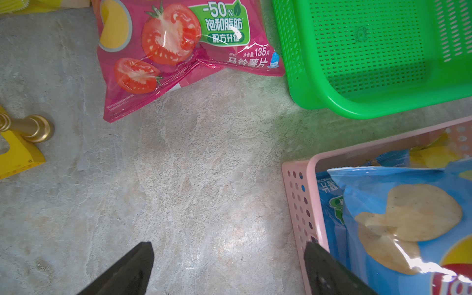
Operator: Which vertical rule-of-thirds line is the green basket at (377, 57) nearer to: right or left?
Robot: Right
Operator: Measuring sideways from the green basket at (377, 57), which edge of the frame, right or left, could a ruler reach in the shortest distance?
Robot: Right
